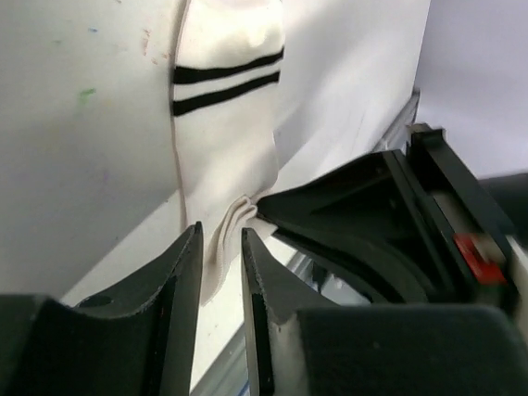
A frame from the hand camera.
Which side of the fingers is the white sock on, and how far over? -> It's 3 mm right.
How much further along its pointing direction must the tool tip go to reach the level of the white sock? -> The white sock: 83 mm.
